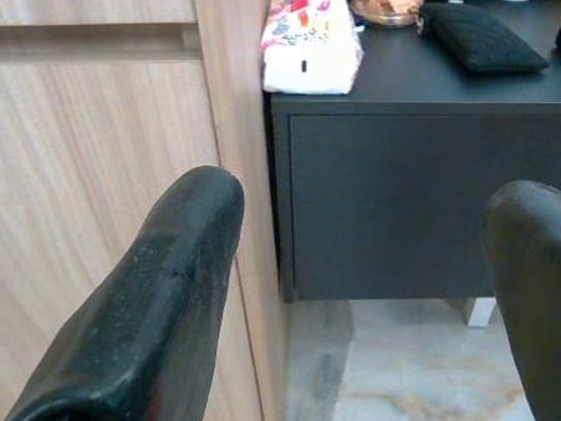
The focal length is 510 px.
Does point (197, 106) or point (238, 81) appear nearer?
point (197, 106)

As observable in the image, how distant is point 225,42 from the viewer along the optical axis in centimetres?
33.3

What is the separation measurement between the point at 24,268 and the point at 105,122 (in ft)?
0.62

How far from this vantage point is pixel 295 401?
909mm

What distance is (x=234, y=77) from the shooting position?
1.183 feet

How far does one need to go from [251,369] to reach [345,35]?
15.04 inches

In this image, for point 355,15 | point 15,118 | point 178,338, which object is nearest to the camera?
point 178,338

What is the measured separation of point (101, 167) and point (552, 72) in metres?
0.52

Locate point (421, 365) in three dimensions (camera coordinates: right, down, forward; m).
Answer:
(0.264, 0.290, 0.945)

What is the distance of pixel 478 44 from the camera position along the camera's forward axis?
580 millimetres

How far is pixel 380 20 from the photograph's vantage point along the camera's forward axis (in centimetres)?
67.9

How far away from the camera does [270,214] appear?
620mm

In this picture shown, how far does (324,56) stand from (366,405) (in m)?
0.64

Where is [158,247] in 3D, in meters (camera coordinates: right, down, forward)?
(-0.017, 0.005, 0.075)

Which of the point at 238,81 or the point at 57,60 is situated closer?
the point at 57,60

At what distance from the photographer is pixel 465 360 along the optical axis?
943 millimetres

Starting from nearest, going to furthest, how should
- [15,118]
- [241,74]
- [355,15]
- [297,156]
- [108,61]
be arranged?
[108,61] → [15,118] → [241,74] → [297,156] → [355,15]

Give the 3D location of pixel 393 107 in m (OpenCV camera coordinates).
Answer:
(0.124, -0.113, 0.543)

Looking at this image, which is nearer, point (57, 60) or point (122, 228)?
point (57, 60)

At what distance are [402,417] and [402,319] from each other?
20.3cm

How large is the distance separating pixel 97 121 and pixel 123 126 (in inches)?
0.67

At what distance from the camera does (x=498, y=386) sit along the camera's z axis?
0.90 m

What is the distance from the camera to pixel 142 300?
2.55 inches
